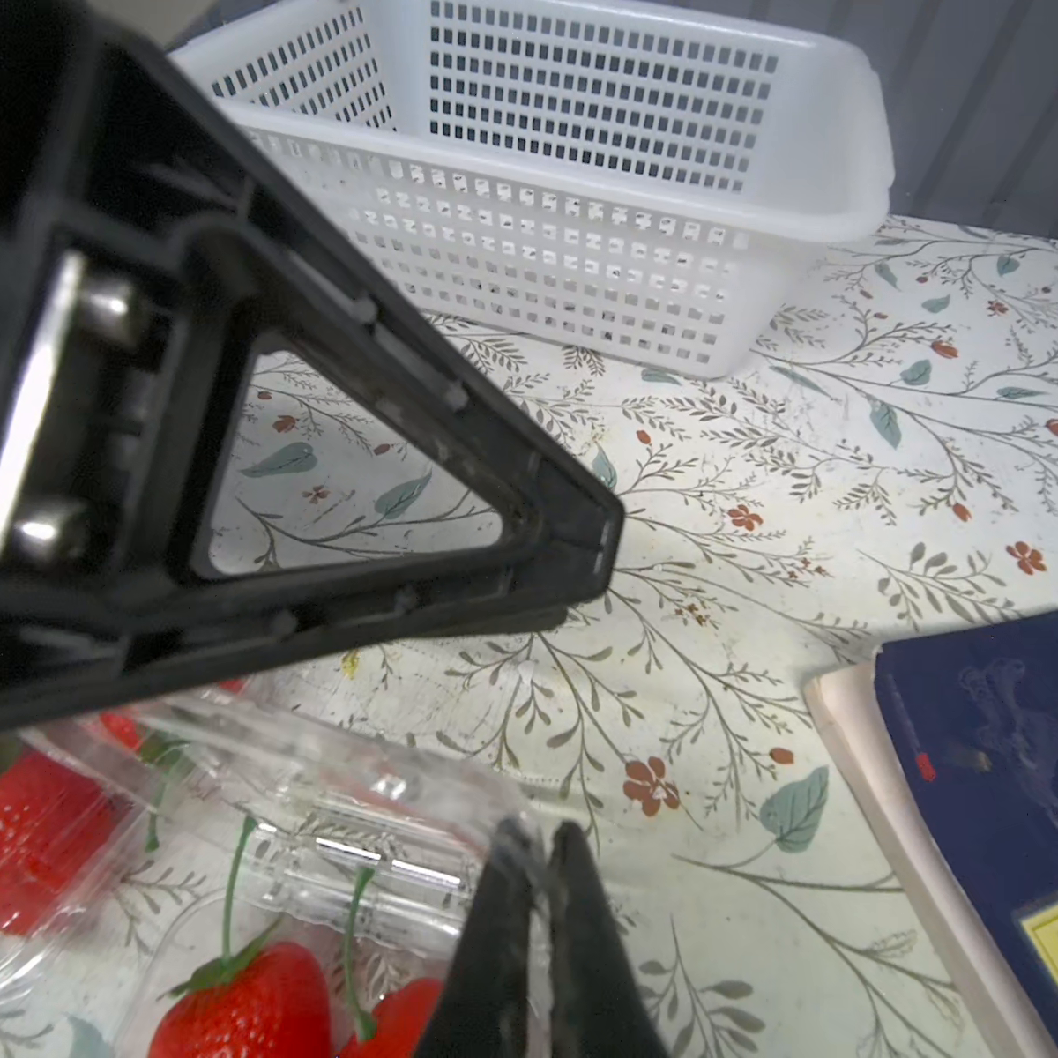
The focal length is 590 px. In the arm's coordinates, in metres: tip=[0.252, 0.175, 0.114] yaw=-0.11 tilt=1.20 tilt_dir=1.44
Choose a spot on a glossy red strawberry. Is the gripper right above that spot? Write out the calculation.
Glossy red strawberry: at (264, 1016)
Spot straight below the gripper: (550, 857)
Offset right in the picture ≈ -0.064 m
Offset up in the picture ≈ -0.014 m
Picture right, in the arm's axes = (cos(yaw), sin(yaw)) = (cos(-0.11), sin(-0.11)) = (0.994, -0.110)
Picture up, in the arm's axes = (-sin(yaw), cos(yaw)) = (0.110, 0.994)
Move = offset right × picture right + offset up × picture up = -0.064 × (0.994, -0.110) + (-0.014) × (0.110, 0.994) = (-0.065, -0.007) m
New position = tip + move = (0.252, 0.175) + (-0.065, -0.007) = (0.187, 0.168) m
Distance to move = √((-0.065)² + (-0.007)²) = 0.065 m
Lined up (within 0.02 m)? 0.065 ≥ 0.02, so no
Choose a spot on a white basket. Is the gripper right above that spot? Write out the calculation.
White basket: at (616, 244)
Spot straight below the gripper: (550, 857)
Offset right in the picture ≈ 0.029 m
Offset up in the picture ≈ 0.234 m
Picture right, in the arm's axes = (cos(yaw), sin(yaw)) = (cos(-0.11), sin(-0.11)) = (0.994, -0.110)
Picture up, in the arm's axes = (-sin(yaw), cos(yaw)) = (0.110, 0.994)
Move = offset right × picture right + offset up × picture up = 0.029 × (0.994, -0.110) + 0.234 × (0.110, 0.994) = (0.055, 0.229) m
New position = tip + move = (0.252, 0.175) + (0.055, 0.229) = (0.307, 0.404) m
Distance to move = √(0.055² + 0.229²) = 0.236 m
Lined up (within 0.02 m)? 0.236 ≥ 0.02, so no
